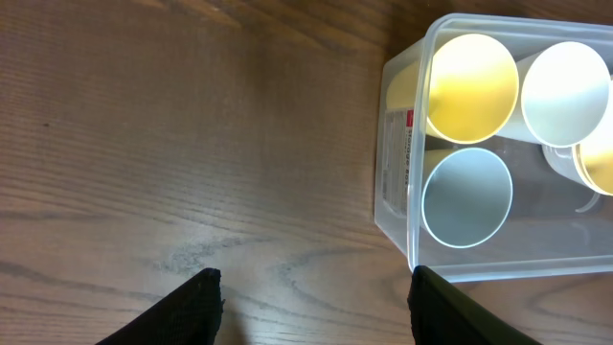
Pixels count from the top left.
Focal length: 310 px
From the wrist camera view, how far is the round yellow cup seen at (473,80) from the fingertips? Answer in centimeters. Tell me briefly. Something like 23cm.
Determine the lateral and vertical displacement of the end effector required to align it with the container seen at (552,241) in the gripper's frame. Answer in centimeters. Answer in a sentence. It's 29cm right and 16cm down in the gripper's frame.
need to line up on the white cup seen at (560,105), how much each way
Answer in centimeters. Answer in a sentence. That's 20cm right and 1cm up.
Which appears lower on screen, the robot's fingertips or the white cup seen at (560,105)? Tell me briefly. The robot's fingertips are lower in the photo.
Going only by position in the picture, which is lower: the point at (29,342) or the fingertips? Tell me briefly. The point at (29,342) is lower in the picture.
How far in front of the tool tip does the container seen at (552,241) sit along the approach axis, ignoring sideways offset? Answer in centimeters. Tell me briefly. About 22cm along the axis.
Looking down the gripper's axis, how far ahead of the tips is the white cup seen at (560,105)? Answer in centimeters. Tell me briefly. 17cm.
